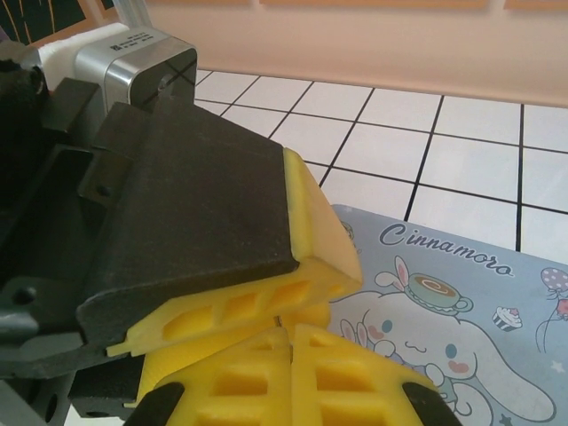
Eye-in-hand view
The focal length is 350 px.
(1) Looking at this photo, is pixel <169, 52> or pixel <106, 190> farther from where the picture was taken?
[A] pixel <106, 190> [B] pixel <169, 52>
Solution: [B]
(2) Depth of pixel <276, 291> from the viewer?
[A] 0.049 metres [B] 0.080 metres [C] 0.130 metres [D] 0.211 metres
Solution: [B]
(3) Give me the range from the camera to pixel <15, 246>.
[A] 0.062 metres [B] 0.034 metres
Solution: [A]
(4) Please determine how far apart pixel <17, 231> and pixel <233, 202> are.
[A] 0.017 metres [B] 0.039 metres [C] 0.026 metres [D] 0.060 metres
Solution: [B]
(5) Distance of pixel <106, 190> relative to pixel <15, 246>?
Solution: 0.018 metres
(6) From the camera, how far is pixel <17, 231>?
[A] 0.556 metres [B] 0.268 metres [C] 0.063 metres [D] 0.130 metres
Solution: [C]
